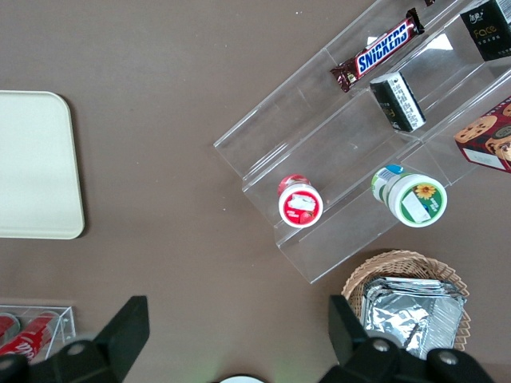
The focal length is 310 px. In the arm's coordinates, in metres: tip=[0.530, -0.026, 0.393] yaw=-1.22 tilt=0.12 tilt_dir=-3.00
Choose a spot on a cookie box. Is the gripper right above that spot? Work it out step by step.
Cookie box: pixel (483, 141)
Where the gripper would land: (258, 176)
Offset right in the picture ≈ 0.248 m
Offset up in the picture ≈ 0.057 m
Picture right, in the arm's axes = (cos(yaw), sin(yaw)) = (cos(-1.22), sin(-1.22)) = (0.344, -0.939)
Picture up, in the arm's axes = (-sin(yaw), cos(yaw)) = (0.939, 0.344)
Move = offset right × picture right + offset up × picture up = 0.248 × (0.344, -0.939) + 0.057 × (0.939, 0.344) = (0.139, -0.213) m
Goal = tip + move = (0.530, -0.026) + (0.139, -0.213) = (0.669, -0.239) m
Distance to move = √(0.139² + (-0.213)²) = 0.254 m
Lined up (within 0.02 m)? 0.254 ≥ 0.02, so no
